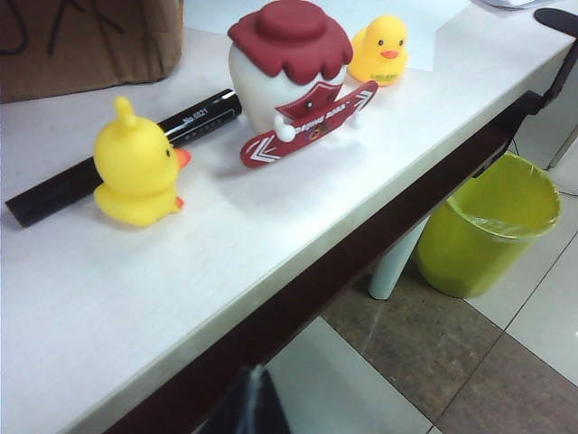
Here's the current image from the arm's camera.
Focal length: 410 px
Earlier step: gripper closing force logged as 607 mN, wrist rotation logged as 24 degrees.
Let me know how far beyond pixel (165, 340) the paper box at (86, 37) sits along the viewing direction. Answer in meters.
0.081 meters
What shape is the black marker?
It is a long, thin cylinder.
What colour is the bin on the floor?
It is yellow-green.
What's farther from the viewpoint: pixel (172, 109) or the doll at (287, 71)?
Pixel (172, 109)
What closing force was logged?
607 mN
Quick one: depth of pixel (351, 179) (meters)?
0.234 meters
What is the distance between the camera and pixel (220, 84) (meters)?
0.288 meters
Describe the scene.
A white table holds two yellow duck-like toys, a white and red figure with a board, a black marker and part of a cardboard box. Below the table, a bin with a plastic liner stands on a tiled floor.
